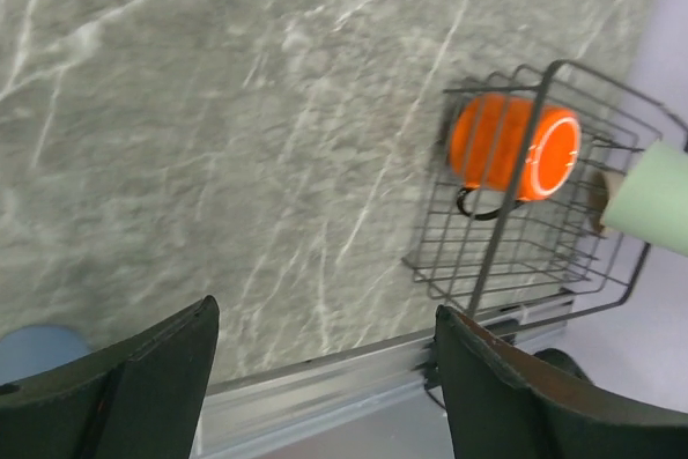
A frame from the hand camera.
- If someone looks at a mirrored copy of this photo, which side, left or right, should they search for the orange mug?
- left
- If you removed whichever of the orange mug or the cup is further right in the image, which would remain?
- the orange mug
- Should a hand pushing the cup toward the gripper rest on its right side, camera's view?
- yes
